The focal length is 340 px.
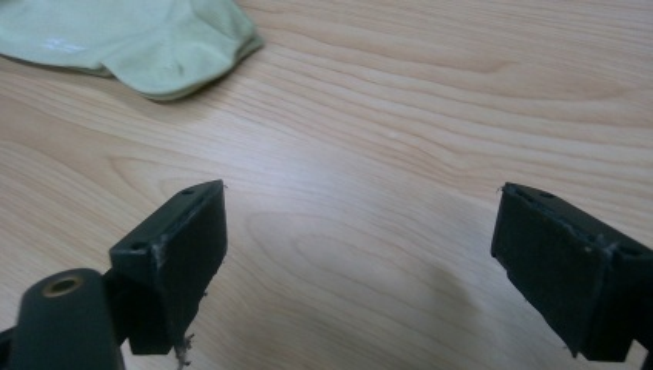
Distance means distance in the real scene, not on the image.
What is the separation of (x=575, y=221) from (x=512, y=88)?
0.111 m

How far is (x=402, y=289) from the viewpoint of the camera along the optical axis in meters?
0.114

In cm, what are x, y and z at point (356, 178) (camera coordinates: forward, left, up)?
(13.9, -1.3, 0.3)

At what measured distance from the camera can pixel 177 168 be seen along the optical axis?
148mm

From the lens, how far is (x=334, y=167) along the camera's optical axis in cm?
14.3

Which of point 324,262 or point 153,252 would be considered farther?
point 324,262

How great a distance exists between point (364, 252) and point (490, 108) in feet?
0.302

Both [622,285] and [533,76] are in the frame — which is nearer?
[622,285]

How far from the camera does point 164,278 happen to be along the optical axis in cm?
6.4

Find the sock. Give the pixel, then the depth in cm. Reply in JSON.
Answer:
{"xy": [131, 42], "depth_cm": 18.2}

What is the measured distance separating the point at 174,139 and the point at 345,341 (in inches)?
4.62

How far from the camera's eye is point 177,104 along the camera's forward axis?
17.0cm

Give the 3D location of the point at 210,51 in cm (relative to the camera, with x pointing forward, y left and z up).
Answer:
(17.6, 6.1, 7.0)

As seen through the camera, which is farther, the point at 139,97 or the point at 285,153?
the point at 139,97

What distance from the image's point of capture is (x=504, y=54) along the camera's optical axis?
6.80 inches

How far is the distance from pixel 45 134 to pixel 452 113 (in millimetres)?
198

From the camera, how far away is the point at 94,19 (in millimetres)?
212

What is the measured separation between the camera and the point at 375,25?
19.4 centimetres
